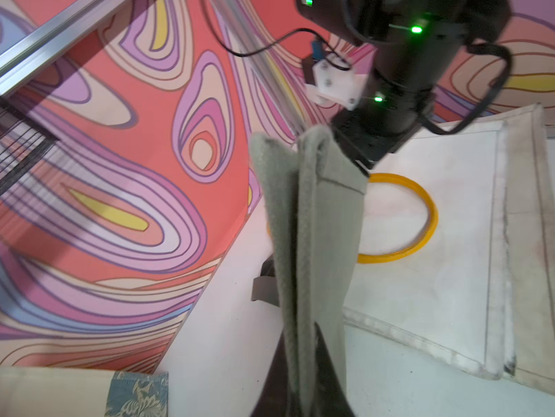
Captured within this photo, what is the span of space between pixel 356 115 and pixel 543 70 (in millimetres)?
340

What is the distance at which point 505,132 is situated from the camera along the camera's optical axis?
34.7cm

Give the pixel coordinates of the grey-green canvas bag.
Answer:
(307, 234)

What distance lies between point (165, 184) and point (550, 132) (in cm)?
70.9

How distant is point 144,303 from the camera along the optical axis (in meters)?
0.539

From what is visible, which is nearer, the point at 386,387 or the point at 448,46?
the point at 448,46

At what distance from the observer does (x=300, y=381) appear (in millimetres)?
65

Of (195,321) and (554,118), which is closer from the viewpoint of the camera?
(554,118)

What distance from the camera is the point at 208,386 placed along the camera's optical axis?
438 millimetres

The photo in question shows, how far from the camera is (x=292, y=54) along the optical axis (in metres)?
0.549

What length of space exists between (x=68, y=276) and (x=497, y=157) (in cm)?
74.9

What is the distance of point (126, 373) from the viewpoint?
455 mm

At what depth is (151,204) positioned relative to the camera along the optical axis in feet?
1.719

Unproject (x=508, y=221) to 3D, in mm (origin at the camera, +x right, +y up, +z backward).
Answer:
(304, -16, -278)

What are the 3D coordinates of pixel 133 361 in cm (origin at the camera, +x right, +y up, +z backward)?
(-30.6, -30.7, -53.7)

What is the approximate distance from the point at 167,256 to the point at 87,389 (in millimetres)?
232

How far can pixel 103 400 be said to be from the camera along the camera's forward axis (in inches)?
16.10

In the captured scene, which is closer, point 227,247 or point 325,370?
point 325,370
